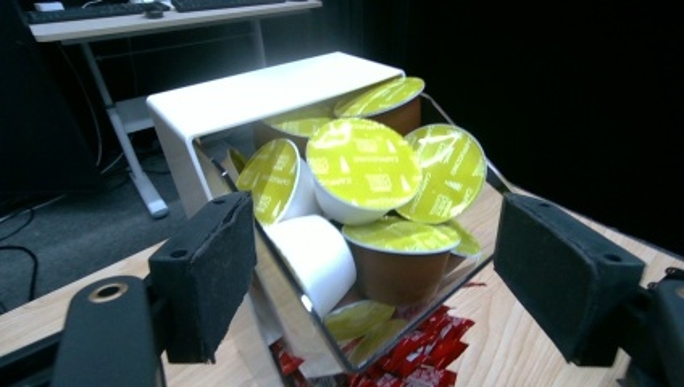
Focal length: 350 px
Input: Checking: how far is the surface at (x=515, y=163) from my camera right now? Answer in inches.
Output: Approximately 54.6 in.
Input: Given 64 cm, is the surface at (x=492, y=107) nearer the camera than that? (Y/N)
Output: N.
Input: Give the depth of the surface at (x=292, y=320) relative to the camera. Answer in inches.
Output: It's about 6.1 in away.
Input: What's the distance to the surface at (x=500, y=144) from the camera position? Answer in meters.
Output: Roughly 1.374 m from the viewpoint.
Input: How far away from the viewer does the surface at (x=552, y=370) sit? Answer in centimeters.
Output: Approximately 31.9 cm.
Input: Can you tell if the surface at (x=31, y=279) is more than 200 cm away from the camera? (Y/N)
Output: N.
